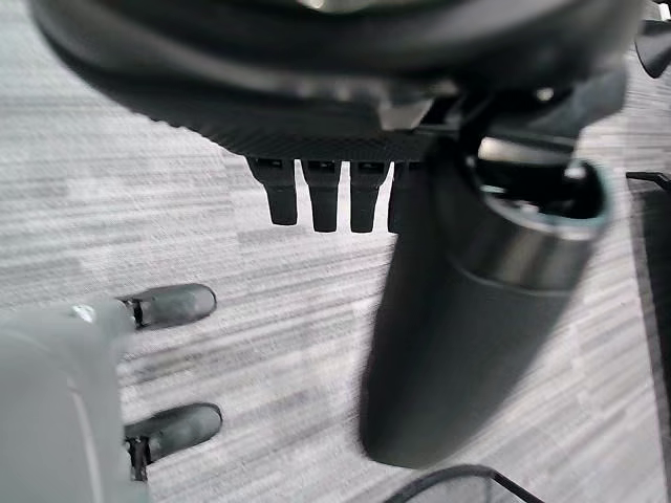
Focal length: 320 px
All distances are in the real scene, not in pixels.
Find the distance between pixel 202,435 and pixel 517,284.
Around 60.7 cm.
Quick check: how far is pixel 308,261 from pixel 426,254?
Around 57.4 cm.
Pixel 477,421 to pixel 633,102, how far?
Around 161.6 cm.
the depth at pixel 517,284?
Around 6.2 cm.
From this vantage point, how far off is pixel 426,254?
Around 6.7 cm.
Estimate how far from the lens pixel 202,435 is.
Around 52.6 cm.
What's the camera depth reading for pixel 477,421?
Around 8.3 cm.
